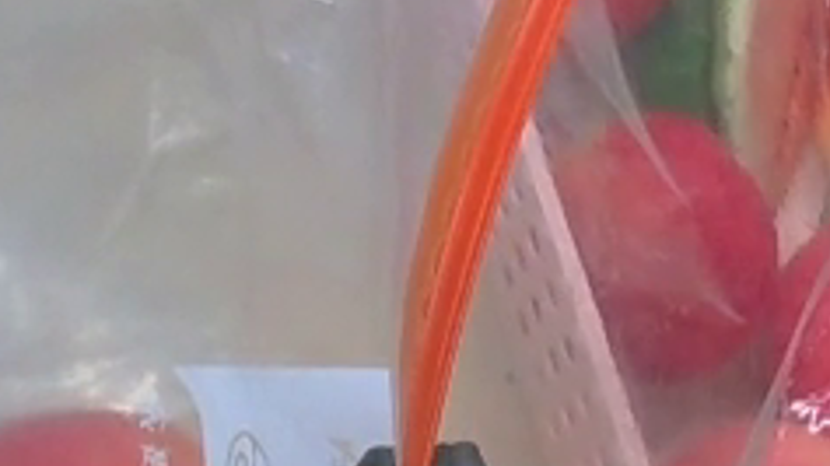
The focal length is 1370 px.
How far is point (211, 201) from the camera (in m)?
0.388
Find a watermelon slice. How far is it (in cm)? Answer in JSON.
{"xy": [733, 54], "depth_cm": 39.7}
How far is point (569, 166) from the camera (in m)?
0.377
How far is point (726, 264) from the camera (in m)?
0.371
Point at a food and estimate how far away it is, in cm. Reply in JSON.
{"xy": [670, 222], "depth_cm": 37.1}
